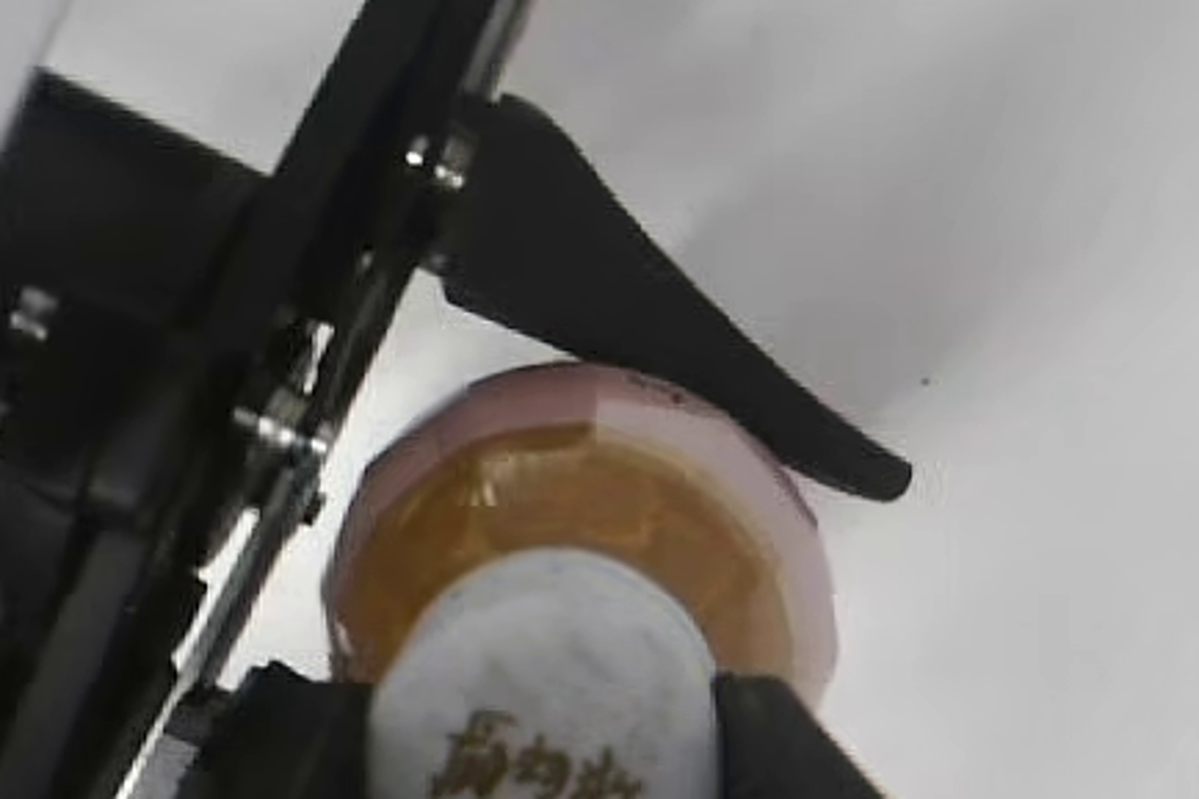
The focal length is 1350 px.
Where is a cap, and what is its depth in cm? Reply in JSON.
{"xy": [542, 745], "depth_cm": 10.8}
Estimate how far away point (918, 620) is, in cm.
32.0
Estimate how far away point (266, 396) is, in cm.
15.1
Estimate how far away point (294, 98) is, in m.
0.319
